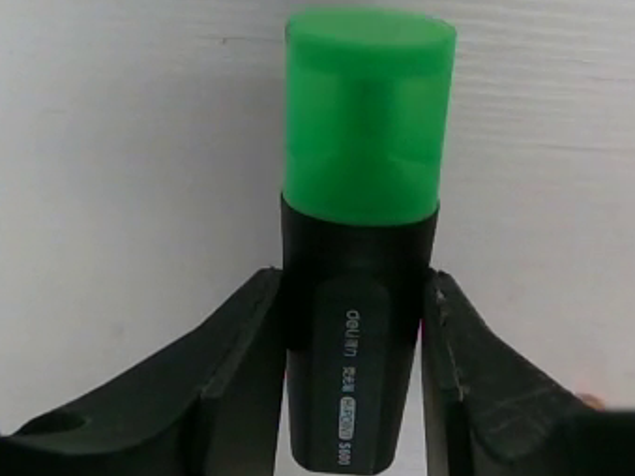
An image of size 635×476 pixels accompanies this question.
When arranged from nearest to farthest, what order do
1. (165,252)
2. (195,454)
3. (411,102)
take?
(195,454)
(411,102)
(165,252)

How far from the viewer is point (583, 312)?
0.201m

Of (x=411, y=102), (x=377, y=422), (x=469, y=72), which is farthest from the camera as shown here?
(x=469, y=72)

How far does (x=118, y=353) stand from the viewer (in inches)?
8.52

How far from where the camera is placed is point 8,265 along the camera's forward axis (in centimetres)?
20.3

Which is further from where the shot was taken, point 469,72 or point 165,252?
point 165,252

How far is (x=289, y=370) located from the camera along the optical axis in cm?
14.8

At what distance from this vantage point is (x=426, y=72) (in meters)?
0.113

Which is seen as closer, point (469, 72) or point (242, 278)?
point (469, 72)

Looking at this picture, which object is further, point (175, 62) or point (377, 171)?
point (175, 62)

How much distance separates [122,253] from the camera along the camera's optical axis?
0.199 m

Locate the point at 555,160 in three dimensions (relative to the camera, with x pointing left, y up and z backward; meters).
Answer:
(-0.059, 0.019, -0.178)

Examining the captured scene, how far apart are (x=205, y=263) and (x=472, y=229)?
0.071 metres

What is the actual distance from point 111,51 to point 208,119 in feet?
0.087

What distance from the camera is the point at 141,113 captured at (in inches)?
7.01

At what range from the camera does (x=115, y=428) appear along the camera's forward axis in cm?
7.4

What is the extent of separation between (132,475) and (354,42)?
0.073 metres

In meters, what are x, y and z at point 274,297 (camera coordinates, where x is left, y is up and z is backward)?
(0.007, -0.010, -0.127)

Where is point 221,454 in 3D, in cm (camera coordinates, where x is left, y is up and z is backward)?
(1.1, -2.5, -8.7)

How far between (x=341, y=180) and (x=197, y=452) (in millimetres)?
55

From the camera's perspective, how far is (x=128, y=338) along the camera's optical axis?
21.3 centimetres

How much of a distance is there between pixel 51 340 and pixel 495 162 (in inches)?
5.22

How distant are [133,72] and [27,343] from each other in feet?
0.295
